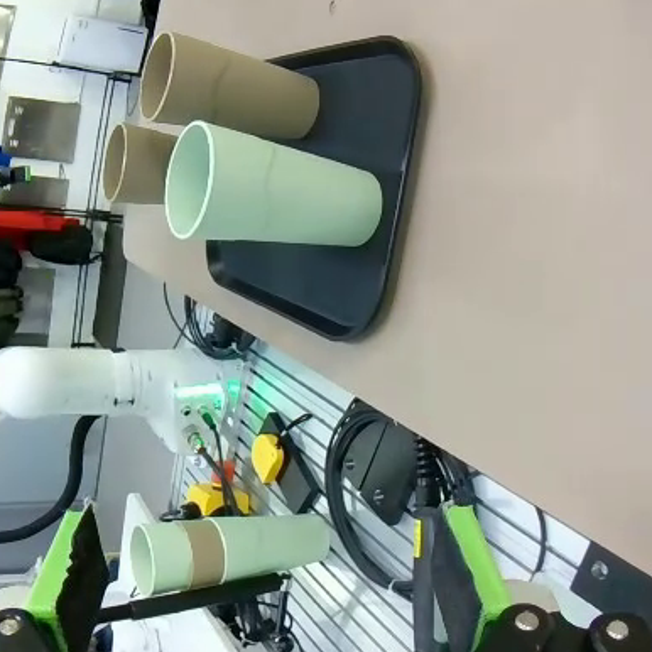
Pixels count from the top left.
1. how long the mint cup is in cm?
17 cm
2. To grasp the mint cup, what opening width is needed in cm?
7 cm
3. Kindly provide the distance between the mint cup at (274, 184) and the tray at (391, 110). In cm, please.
14 cm
